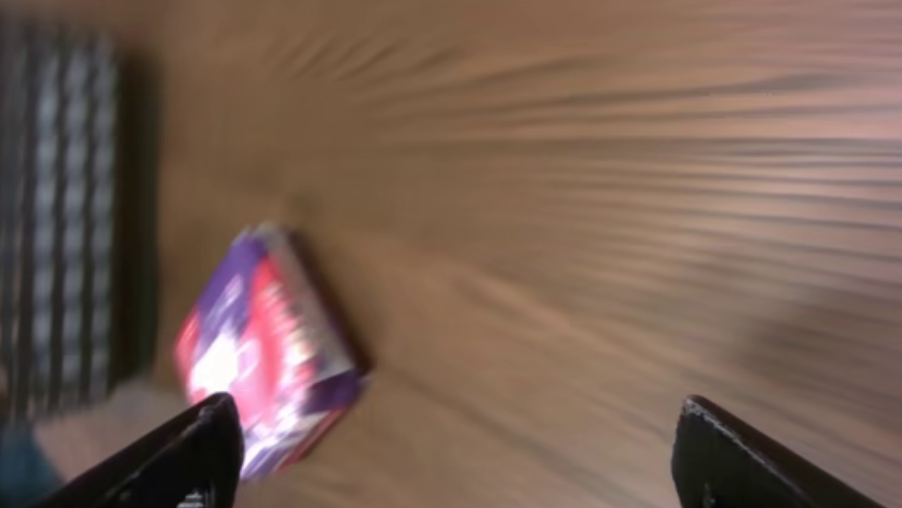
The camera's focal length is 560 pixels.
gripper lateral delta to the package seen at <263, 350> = 11.6 centimetres left
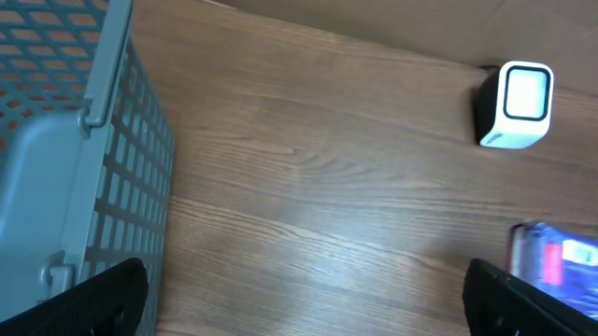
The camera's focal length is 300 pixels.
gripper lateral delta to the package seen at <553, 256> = 25.6 centimetres right
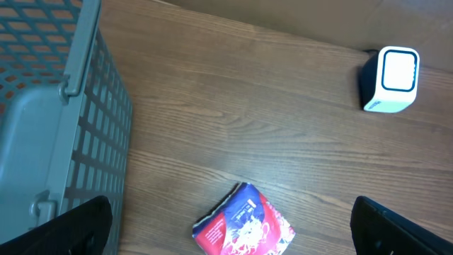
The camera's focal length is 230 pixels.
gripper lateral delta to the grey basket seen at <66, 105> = 14.6 centimetres left
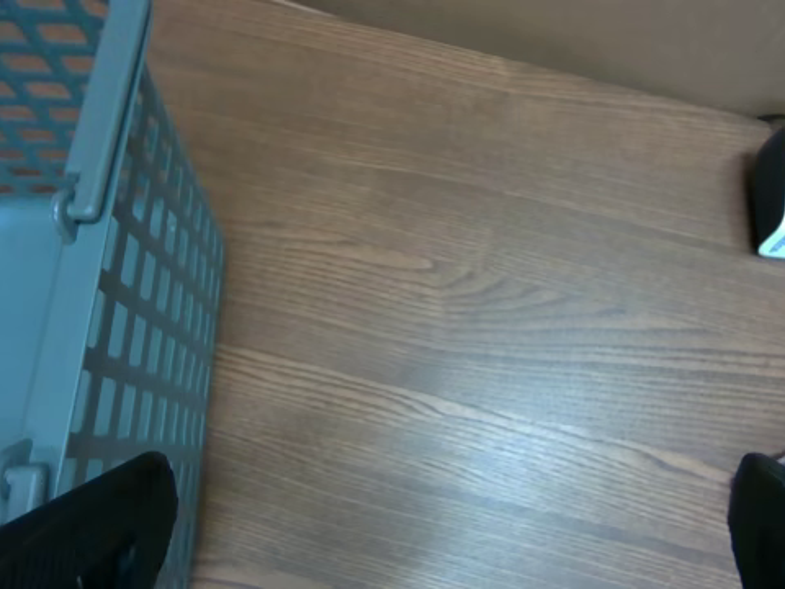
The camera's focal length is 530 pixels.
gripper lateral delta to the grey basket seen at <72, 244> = 14.7 centimetres left
